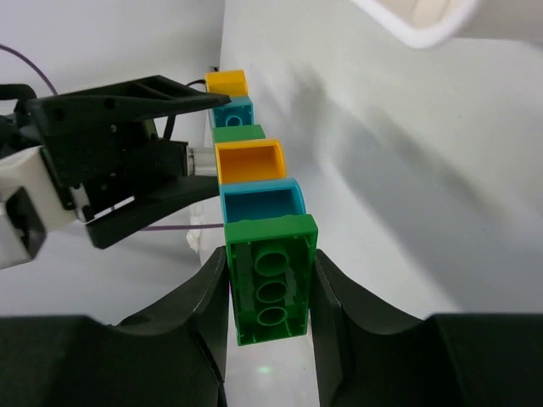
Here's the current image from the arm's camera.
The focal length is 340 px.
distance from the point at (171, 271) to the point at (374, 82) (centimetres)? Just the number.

128.2

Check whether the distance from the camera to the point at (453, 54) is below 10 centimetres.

no

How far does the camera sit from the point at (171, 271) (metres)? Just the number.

1.367

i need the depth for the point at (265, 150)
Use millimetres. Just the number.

159

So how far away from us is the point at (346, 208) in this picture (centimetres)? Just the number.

28.8

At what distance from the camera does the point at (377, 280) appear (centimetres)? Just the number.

25.2

